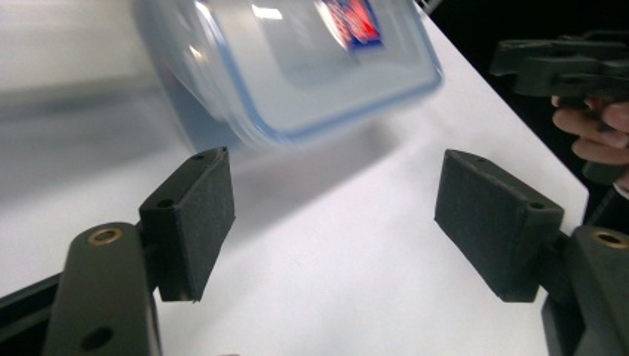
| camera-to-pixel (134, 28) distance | 18.5cm. |
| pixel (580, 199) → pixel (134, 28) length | 59.6cm. |
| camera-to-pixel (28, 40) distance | 14.8cm. |
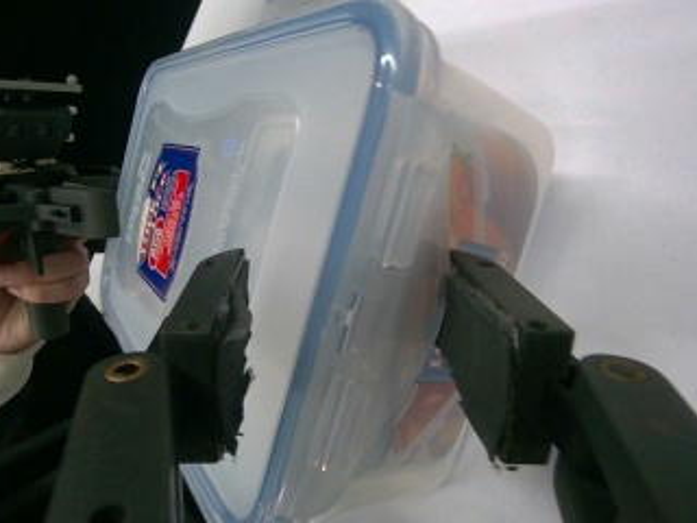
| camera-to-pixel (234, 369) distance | 7.7cm. |
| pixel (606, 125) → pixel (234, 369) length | 13.4cm. |
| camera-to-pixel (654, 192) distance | 13.4cm. |
